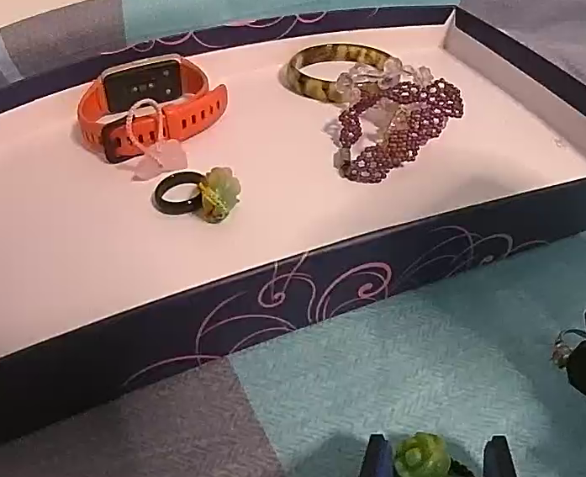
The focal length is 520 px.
Input: As seen in the photo, which lies farther from the camera: the spot at column 302, row 96 or the spot at column 369, row 283?
Output: The spot at column 302, row 96.
Input: As seen in the photo, which lies farther from the camera: the spot at column 498, row 78 or the spot at column 167, row 125?
Output: The spot at column 498, row 78.
Input: As seen in the photo, which lies farther from the camera: the spot at column 419, row 309 or the spot at column 123, row 62?
Output: The spot at column 123, row 62.
Input: Let me know the depth of the spot at column 192, row 20.
Output: I'd estimate 32.1 centimeters.
